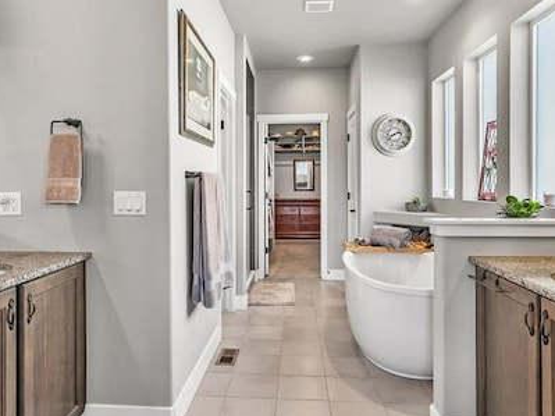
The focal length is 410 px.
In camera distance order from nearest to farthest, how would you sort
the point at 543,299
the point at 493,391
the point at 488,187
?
the point at 543,299, the point at 493,391, the point at 488,187

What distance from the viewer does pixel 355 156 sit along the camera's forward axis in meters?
5.01

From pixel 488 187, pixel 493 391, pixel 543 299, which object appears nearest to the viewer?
pixel 543 299

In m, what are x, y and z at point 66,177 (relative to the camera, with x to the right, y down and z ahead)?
(-1.05, -0.15, 1.98)

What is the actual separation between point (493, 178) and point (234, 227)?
91.1 inches

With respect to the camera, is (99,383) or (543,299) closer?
(543,299)

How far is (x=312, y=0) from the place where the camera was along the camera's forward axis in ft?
10.9

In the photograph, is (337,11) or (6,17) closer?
(6,17)

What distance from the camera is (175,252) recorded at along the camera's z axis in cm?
219

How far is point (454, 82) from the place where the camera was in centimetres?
391

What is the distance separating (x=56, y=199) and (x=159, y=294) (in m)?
0.69

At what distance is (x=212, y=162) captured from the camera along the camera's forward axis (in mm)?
3167

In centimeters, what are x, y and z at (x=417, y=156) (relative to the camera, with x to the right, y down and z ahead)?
(156, -58, 460)

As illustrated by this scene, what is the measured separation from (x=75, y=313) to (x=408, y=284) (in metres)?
2.63

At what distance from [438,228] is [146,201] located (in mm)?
1462

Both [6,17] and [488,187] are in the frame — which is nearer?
[6,17]

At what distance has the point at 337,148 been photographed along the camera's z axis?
5480 millimetres

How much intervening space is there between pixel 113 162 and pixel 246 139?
8.59ft

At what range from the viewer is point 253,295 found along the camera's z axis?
4.65m

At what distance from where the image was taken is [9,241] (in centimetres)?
210

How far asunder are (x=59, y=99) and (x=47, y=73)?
15 cm

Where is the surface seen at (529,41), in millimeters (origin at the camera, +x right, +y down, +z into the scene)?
(1658, -1107, 2706)

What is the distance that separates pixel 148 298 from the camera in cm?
209
